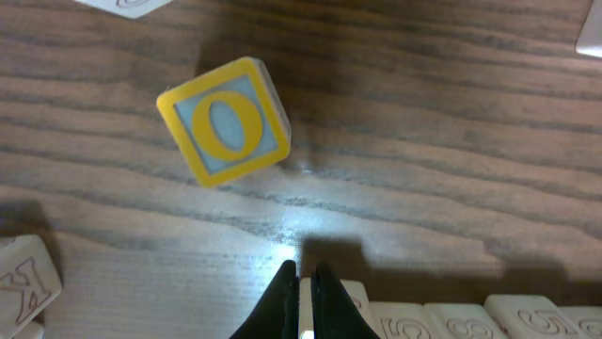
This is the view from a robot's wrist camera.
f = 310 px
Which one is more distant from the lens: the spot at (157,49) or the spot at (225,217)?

the spot at (225,217)

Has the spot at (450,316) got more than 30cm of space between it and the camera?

nope

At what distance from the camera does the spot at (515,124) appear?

11.9cm

